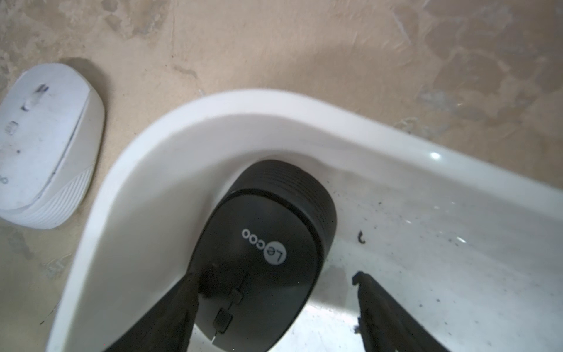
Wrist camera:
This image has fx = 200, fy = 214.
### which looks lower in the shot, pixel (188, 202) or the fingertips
the fingertips

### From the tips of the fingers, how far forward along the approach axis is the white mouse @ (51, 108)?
2.2 in

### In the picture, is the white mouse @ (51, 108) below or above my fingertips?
above

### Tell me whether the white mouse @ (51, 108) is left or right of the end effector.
left

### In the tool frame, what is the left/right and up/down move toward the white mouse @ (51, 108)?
left: 5.2 in and up: 2.7 in

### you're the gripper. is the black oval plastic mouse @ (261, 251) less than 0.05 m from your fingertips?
yes

